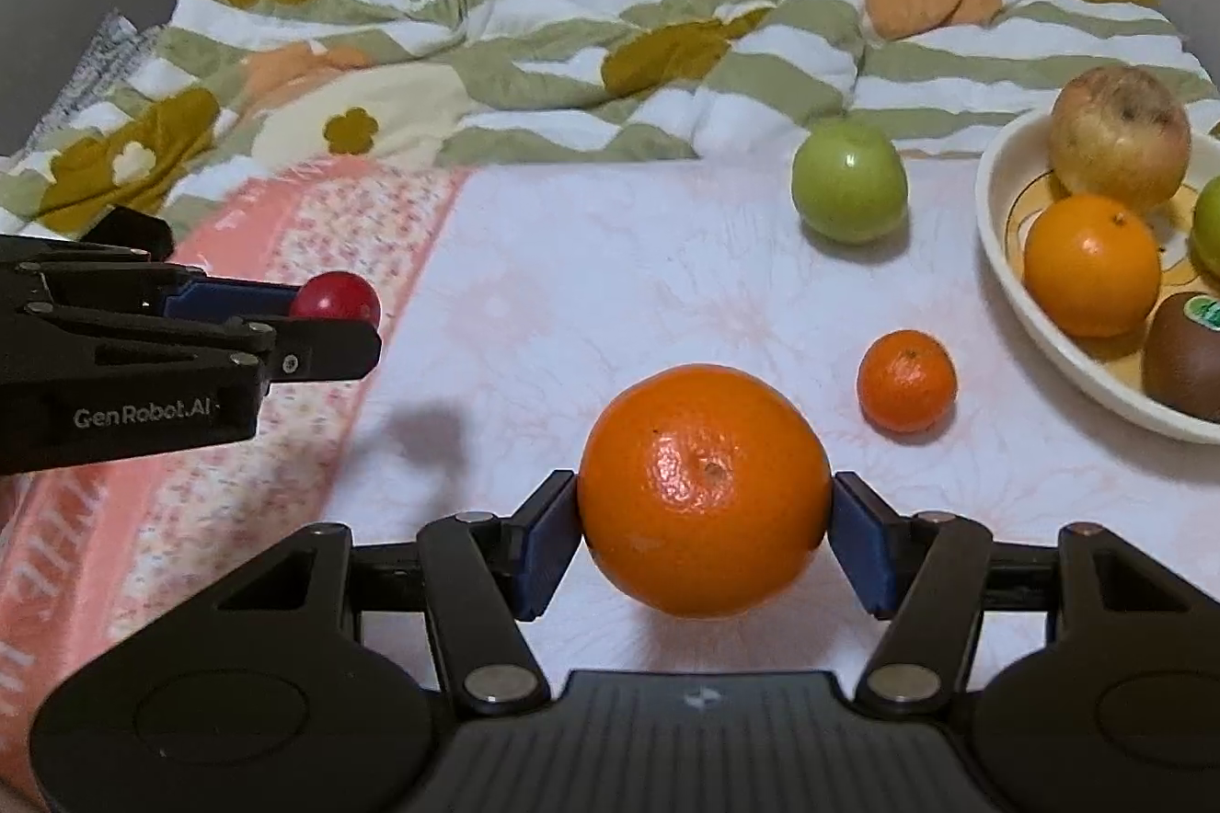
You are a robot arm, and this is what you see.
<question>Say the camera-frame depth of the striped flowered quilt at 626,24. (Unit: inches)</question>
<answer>30.7 in</answer>
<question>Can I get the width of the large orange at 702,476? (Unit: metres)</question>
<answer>0.049 m</answer>
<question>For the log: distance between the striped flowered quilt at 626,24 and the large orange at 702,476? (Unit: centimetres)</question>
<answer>77.4 cm</answer>
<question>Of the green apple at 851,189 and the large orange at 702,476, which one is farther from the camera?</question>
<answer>the green apple</answer>
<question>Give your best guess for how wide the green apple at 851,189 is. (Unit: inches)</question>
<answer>1.9 in</answer>
